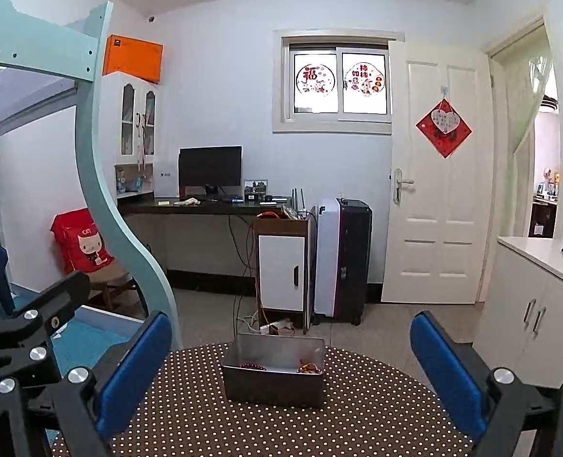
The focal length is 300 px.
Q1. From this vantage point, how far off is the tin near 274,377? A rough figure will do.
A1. Around 37cm.

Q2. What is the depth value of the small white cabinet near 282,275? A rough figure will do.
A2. The small white cabinet near 282,275 sits about 176cm away.

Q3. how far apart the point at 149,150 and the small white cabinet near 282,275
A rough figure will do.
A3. Straight line: 156cm.

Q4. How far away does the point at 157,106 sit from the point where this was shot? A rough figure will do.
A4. Approximately 232cm.

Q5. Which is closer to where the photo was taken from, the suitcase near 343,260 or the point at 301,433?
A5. The point at 301,433 is the nearer one.

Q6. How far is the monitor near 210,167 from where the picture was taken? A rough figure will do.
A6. That's 225cm.

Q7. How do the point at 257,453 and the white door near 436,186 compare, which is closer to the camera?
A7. It looks like the point at 257,453 is nearer.

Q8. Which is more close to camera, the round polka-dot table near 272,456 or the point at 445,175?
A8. It's the round polka-dot table near 272,456.

